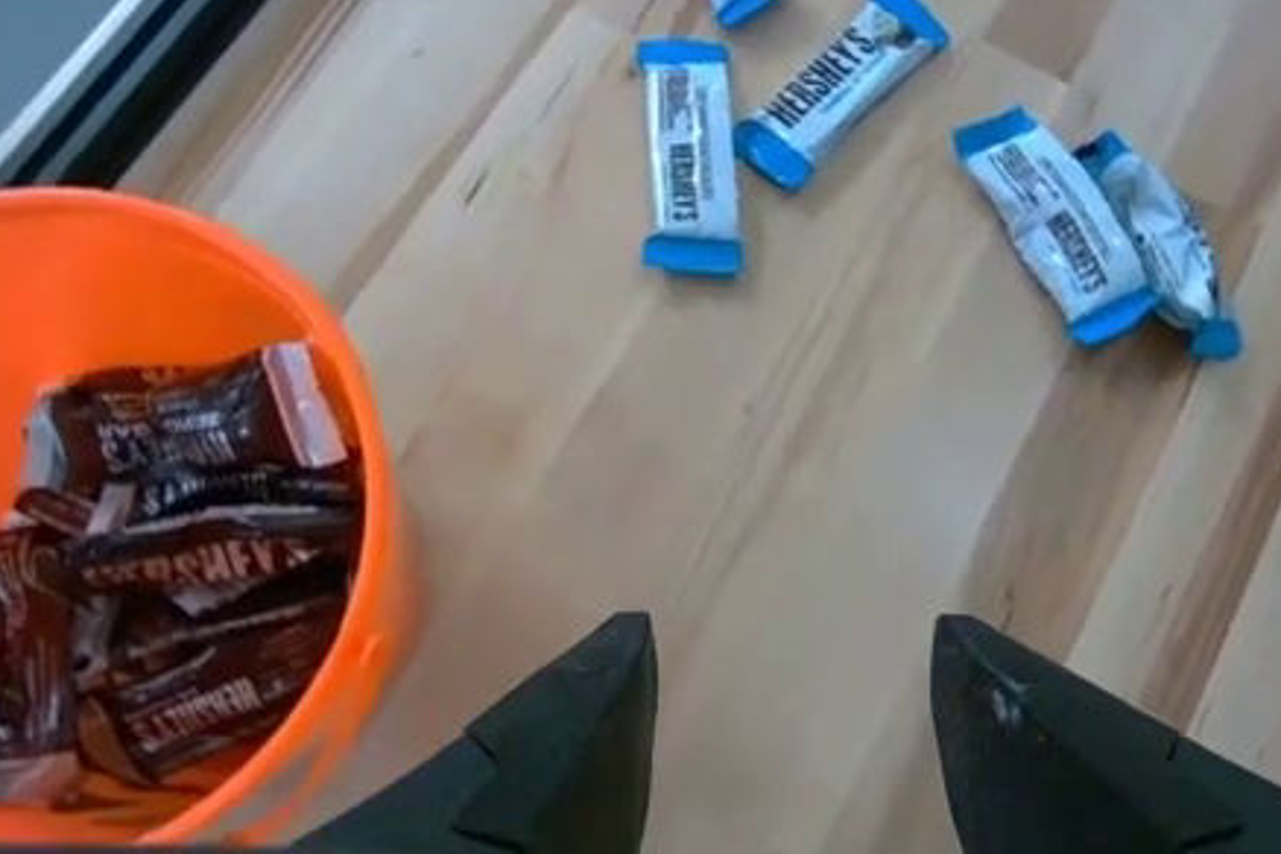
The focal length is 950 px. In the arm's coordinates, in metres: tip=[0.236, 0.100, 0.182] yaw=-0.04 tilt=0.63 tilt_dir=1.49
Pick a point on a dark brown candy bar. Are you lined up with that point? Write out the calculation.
Dark brown candy bar: at (13, 767)
Spot straight below the gripper: (732, 734)
Error right in the picture ≈ -0.172 m
Error up in the picture ≈ -0.012 m
Picture right, in the arm's axes = (cos(yaw), sin(yaw)) = (cos(-0.04), sin(-0.04)) = (0.999, -0.040)
Picture up, in the arm's axes = (-sin(yaw), cos(yaw)) = (0.040, 0.999)
Move = error right · picture right + error up · picture up = -0.172 · (0.999, -0.040) + (-0.012) · (0.040, 0.999) = (-0.172, -0.005) m
New position = tip + move = (0.236, 0.100) + (-0.172, -0.005) = (0.064, 0.095) m
Length of the move = √((-0.172)² + (-0.005)²) = 0.172 m
Lined up (within 0.02 m)? 0.172 ≥ 0.02, so no
